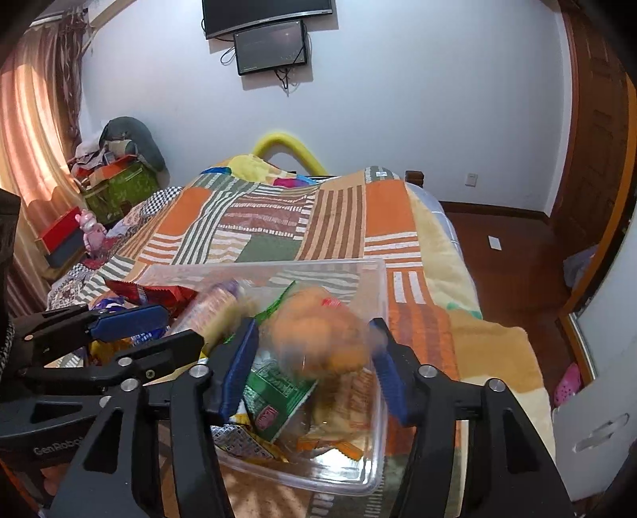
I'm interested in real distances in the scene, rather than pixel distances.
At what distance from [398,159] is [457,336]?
1406 millimetres

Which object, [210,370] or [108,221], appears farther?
[108,221]

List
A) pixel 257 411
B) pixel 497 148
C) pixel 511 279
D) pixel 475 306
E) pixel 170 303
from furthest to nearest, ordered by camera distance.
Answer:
1. pixel 497 148
2. pixel 511 279
3. pixel 475 306
4. pixel 170 303
5. pixel 257 411

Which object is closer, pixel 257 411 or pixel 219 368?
pixel 219 368

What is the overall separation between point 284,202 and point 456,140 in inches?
50.86

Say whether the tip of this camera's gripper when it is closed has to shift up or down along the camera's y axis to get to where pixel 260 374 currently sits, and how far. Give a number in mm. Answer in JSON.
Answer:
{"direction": "down", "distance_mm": 23}

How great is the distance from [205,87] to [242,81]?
0.814 ft

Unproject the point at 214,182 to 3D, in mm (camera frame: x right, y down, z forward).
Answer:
(-290, -247, 664)

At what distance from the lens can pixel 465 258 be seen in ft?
3.747

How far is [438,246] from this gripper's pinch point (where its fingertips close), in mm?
345

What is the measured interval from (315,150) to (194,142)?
805mm

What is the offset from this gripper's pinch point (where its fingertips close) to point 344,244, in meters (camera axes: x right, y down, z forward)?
(0.059, -0.074, 0.321)

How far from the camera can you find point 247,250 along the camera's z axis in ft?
1.529

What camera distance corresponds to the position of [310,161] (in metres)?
1.390

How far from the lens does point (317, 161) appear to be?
140.5 centimetres

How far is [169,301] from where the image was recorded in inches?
6.18

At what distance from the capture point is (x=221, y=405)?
62 millimetres

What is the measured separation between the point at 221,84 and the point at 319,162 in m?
0.801

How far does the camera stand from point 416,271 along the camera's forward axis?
351 millimetres

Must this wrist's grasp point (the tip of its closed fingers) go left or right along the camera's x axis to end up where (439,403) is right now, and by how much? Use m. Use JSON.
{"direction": "right", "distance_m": 0.037}

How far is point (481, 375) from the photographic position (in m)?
0.146

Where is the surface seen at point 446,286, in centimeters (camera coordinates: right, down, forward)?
(20.7, 3.3, 33.7)

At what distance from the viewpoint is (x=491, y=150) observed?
3.792 feet

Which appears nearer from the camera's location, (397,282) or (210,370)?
(210,370)

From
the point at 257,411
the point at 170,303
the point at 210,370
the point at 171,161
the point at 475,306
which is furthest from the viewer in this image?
the point at 171,161

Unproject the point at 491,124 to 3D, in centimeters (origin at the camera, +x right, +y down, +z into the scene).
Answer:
(112.5, -87.9, 104.3)

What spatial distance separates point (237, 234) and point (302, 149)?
3.471 feet
